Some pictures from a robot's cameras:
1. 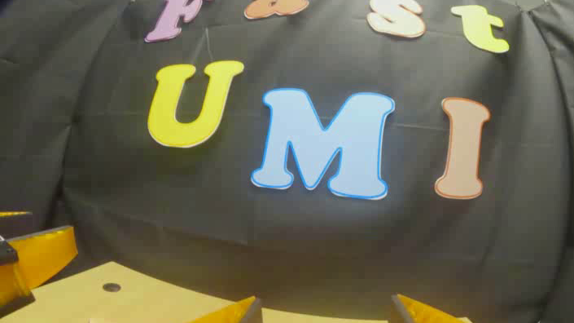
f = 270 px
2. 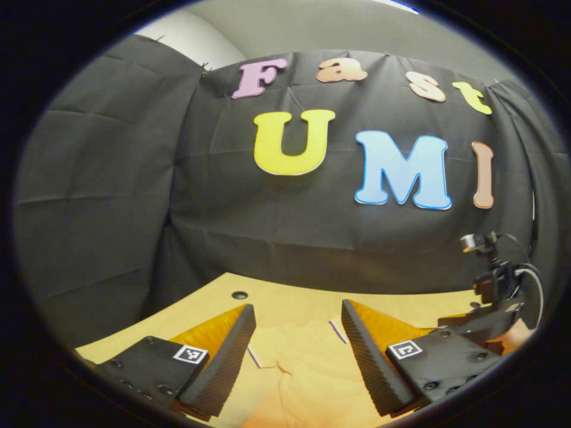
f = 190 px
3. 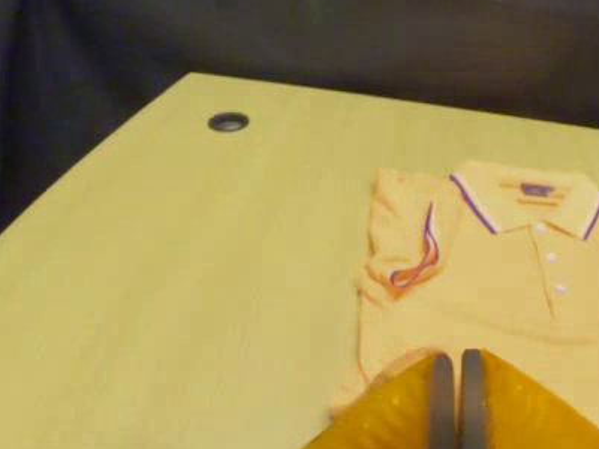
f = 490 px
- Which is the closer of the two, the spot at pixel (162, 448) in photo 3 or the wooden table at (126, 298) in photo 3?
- The spot at pixel (162, 448) in photo 3.
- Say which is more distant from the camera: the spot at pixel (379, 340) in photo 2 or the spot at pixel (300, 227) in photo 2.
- The spot at pixel (300, 227) in photo 2.
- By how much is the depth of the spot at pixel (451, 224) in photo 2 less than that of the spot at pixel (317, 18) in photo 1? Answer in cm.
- 16.7 cm.
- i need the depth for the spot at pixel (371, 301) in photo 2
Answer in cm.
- 56.4 cm.
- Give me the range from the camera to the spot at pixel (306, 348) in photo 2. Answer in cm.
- 34.7 cm.
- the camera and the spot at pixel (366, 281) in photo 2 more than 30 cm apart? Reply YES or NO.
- YES.
